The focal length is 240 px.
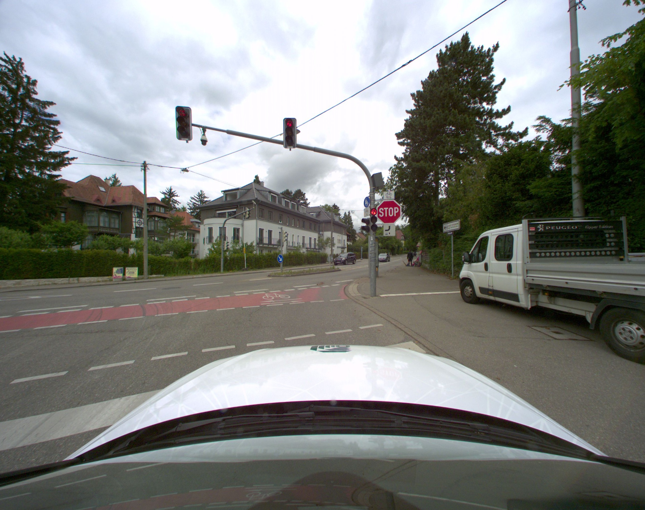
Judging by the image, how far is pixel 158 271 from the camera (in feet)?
73.3

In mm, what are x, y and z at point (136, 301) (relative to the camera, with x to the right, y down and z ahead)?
(-6632, 1660, 8387)

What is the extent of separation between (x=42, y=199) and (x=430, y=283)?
42651 millimetres

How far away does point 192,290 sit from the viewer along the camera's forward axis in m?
11.0

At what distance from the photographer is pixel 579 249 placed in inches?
203

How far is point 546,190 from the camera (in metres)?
7.50

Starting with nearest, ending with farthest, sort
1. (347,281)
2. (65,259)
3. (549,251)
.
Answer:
(549,251) → (347,281) → (65,259)

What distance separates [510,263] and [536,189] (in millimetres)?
3817

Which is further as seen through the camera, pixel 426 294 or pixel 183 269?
pixel 183 269

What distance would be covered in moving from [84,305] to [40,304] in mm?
1997

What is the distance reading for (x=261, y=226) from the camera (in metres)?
36.9

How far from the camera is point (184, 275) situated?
22988 mm

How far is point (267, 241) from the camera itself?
37.9m

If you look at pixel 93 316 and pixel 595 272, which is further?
pixel 93 316

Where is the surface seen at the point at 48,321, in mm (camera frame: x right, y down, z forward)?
(-6863, 1645, 5939)

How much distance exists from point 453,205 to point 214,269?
74.5ft

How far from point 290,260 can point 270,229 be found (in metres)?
8.43

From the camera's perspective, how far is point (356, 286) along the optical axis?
1163 cm

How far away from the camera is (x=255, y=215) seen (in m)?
35.9

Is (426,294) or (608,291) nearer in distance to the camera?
(608,291)

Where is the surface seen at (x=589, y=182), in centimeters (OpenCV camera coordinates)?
(723, -193, 666)

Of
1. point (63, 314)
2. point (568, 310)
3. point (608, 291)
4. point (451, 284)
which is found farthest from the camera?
point (451, 284)

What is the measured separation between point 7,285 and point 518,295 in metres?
29.6
